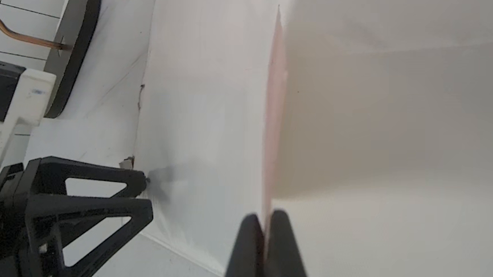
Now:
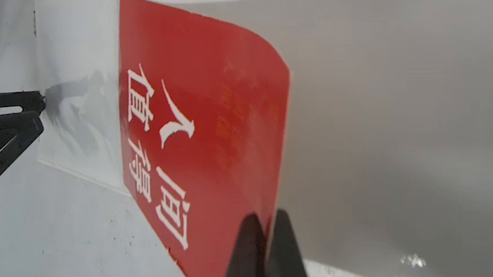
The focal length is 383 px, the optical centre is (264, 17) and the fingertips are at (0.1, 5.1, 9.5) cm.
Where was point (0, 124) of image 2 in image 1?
[122, 208]
